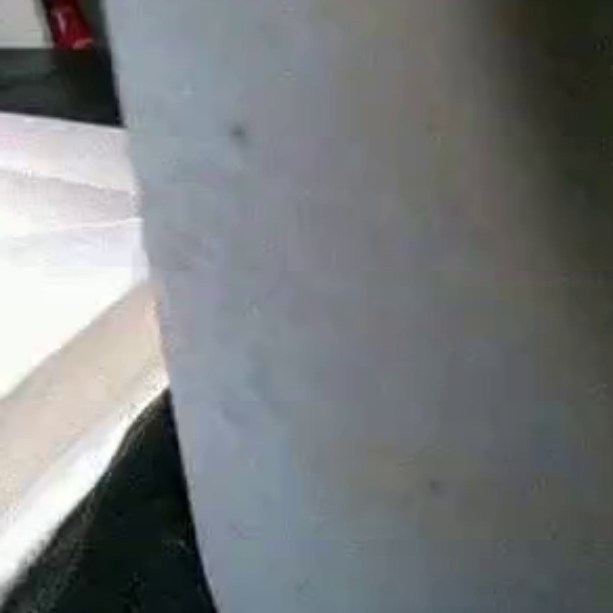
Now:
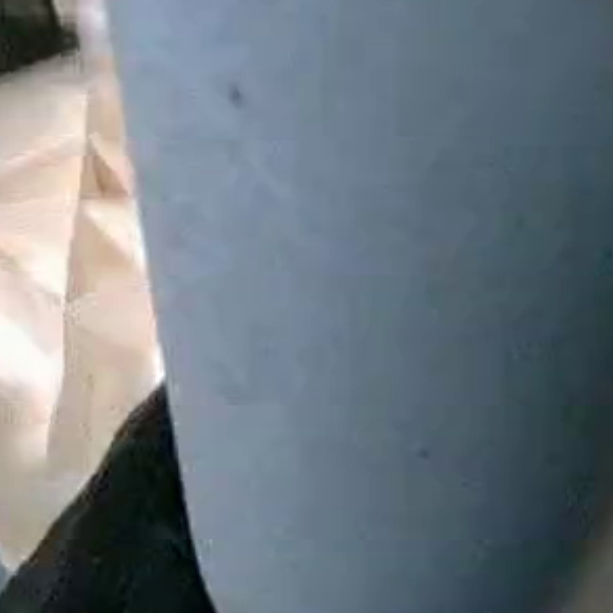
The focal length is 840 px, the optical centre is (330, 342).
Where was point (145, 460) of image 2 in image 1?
on the gripper
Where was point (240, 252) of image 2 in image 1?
moved
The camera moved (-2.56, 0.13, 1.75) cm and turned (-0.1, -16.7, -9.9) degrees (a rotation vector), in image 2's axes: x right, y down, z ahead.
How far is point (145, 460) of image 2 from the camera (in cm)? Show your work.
In image 1: it moves with the camera, so can't triangulate
Depth by eye ≈ 8.4 cm
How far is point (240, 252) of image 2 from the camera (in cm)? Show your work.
In image 1: it moved, so can't triangulate
Depth by eye ≈ 4.9 cm
